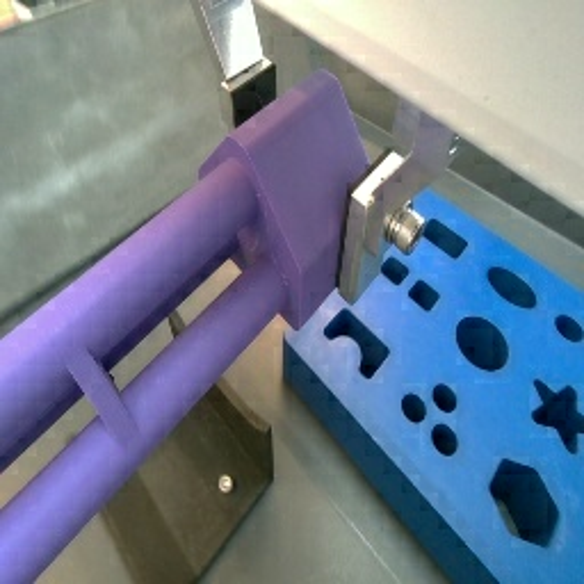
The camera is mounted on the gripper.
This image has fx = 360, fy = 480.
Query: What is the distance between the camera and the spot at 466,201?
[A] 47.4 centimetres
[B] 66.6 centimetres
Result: A
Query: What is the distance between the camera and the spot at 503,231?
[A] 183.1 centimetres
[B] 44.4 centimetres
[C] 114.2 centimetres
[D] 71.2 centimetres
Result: B
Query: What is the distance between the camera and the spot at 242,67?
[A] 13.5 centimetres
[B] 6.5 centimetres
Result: A
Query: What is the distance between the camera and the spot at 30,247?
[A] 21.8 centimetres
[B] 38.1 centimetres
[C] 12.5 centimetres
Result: B
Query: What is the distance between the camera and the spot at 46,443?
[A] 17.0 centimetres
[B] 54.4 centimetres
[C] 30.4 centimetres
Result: C
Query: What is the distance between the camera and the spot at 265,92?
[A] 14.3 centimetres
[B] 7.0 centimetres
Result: A
